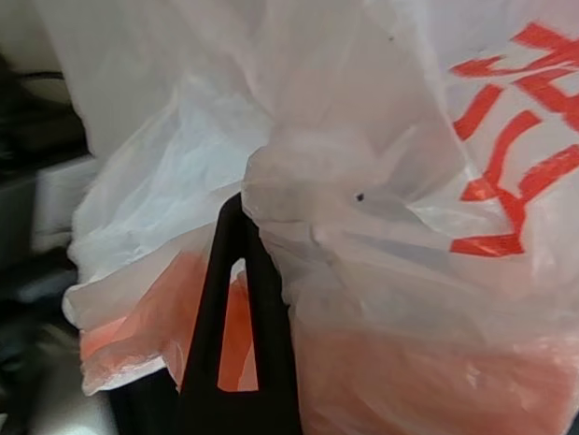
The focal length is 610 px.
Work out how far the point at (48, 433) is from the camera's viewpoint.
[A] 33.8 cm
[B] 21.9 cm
A
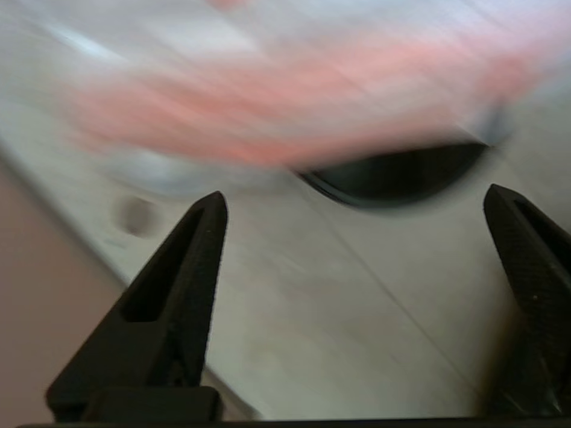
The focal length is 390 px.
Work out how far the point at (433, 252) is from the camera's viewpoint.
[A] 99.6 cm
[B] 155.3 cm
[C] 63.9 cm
C
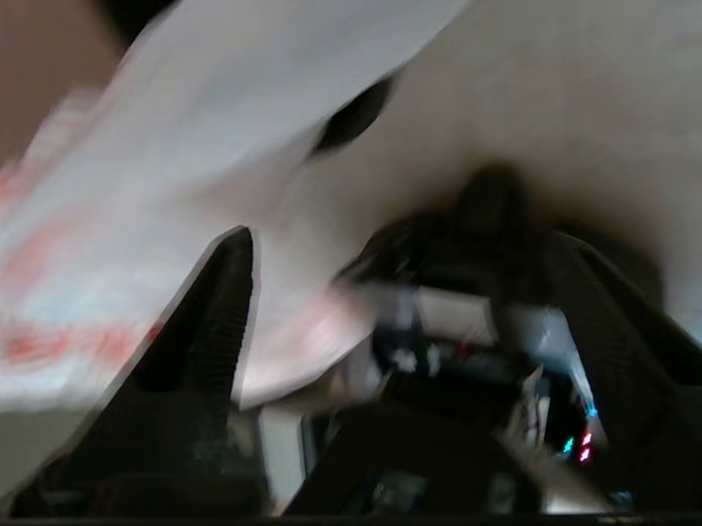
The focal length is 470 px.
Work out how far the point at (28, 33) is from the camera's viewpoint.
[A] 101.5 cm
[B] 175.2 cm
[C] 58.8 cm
C
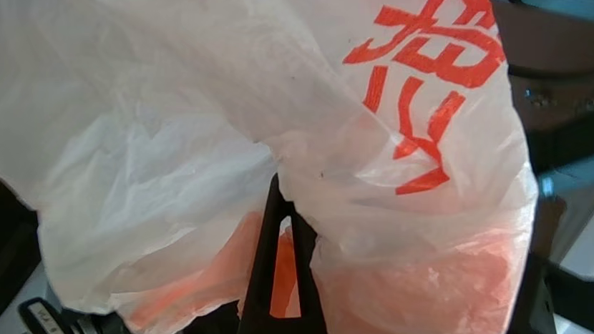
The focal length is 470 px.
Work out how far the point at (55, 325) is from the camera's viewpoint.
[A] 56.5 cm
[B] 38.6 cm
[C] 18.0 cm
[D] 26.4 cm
B
